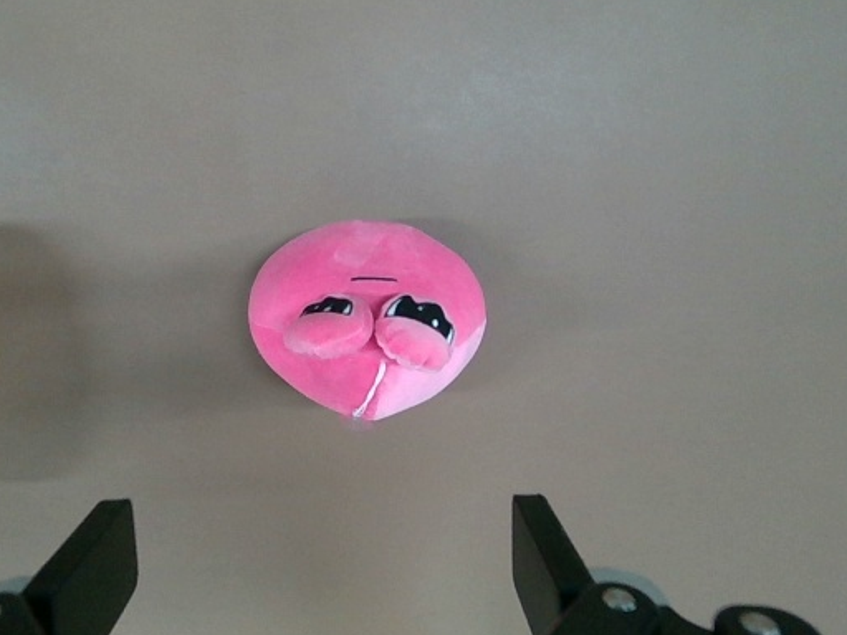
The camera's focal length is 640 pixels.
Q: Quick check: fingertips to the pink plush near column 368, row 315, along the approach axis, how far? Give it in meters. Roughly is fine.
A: ~0.27 meters.
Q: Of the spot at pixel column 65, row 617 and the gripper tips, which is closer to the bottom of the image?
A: The spot at pixel column 65, row 617.
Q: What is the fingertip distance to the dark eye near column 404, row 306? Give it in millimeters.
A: ~275 millimeters.
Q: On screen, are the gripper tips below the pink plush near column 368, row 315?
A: Yes.
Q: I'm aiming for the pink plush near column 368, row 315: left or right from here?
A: Right.
